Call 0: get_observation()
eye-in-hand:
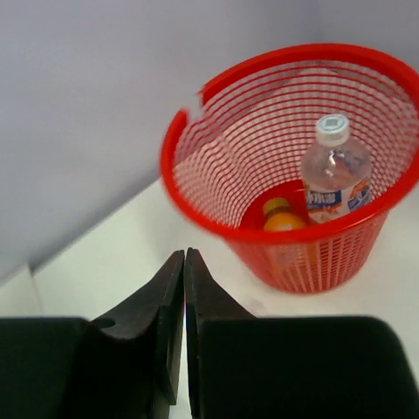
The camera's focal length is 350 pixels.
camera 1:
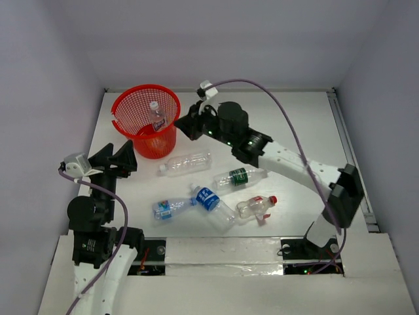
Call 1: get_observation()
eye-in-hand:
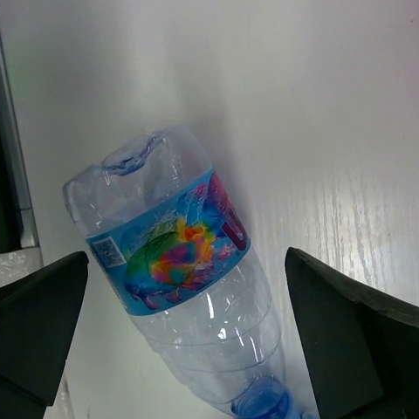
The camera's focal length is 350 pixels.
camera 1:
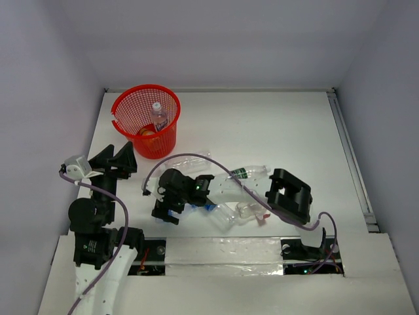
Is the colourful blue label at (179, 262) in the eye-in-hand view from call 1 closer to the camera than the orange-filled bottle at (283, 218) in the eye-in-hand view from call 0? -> Yes
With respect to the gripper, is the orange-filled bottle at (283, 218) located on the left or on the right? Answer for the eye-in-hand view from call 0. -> right
